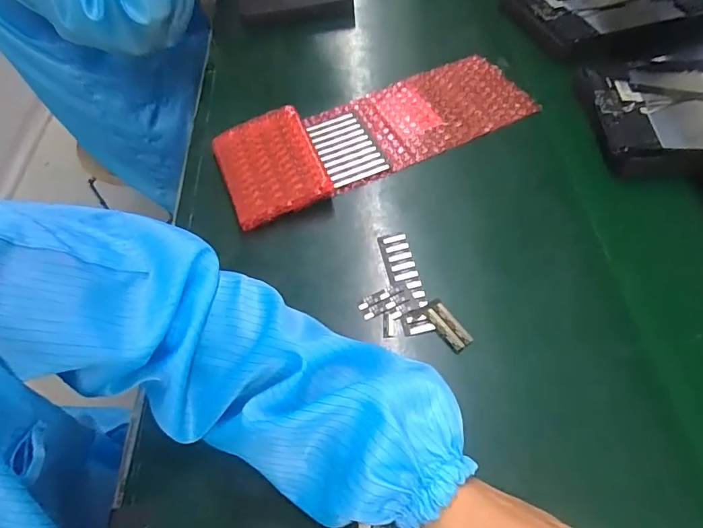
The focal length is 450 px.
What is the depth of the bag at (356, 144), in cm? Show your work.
Opposite edges: (225, 186), (504, 74)
Real size: about 31.9 cm
Size in the image = sqrt((504 - 225)^2 + (186 - 74)^2) = 301 px
Distance from the camera = focal length * real size / size in the image = 450 * 31.9 / 301 = 47.7 cm
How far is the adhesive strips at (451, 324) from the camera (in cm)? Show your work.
Opposite edges: (429, 303), (466, 346)
Real size: about 4.5 cm
Size in the image = sqrt((466 - 429)^2 + (346 - 303)^2) = 57 px
Distance from the camera = focal length * real size / size in the image = 450 * 4.5 / 57 = 35.5 cm
